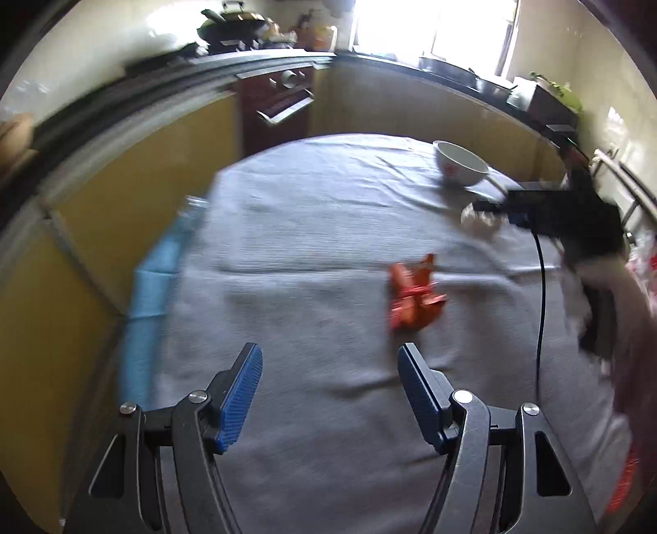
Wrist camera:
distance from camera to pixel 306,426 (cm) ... 15.8
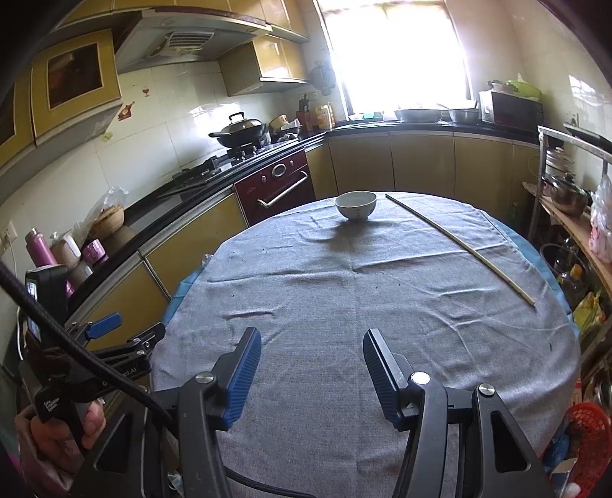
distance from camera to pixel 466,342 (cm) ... 26.9
